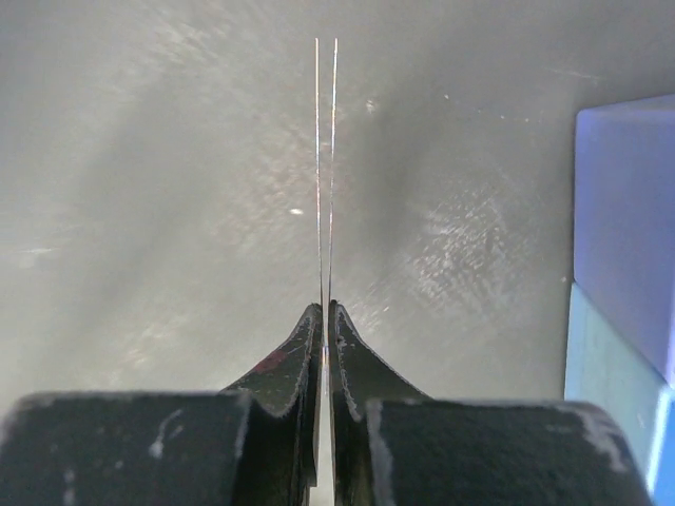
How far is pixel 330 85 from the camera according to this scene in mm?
163

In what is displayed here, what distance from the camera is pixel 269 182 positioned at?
18.2 cm

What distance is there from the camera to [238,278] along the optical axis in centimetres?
20.3

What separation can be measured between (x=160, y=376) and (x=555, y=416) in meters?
0.240

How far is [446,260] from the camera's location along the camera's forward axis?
0.610 feet

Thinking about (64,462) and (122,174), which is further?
(122,174)

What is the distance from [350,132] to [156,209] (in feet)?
0.320

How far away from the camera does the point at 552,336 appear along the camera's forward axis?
0.194 m

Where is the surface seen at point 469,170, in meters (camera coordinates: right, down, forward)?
(0.054, -0.035, 0.169)

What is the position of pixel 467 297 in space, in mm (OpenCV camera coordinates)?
(61, 19, 192)

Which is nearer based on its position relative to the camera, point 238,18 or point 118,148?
point 238,18

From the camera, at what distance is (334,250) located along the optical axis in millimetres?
190

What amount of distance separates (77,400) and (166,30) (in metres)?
0.170

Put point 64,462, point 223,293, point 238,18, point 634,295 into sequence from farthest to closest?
point 223,293, point 238,18, point 634,295, point 64,462

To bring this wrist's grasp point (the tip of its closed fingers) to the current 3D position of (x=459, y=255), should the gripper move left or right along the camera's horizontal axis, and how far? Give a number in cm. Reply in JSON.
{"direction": "right", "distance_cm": 5.8}

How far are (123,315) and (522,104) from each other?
0.707ft

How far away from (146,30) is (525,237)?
0.178 meters

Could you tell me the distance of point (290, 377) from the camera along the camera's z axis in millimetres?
83

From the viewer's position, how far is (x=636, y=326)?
12.5 centimetres

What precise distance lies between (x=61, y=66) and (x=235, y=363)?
159mm

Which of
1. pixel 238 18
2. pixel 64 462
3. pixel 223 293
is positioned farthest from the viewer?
pixel 223 293

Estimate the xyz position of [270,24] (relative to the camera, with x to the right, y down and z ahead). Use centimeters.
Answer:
(-2.6, -8.9, 15.7)

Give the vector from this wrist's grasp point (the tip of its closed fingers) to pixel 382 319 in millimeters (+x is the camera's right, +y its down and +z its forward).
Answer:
(26, 11, 53)

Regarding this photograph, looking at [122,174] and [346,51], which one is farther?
[122,174]

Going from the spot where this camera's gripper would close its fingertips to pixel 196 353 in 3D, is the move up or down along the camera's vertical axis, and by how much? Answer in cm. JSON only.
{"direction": "down", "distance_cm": 3.3}

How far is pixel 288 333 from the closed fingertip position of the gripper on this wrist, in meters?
0.069

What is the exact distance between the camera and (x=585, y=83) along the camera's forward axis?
15.2cm
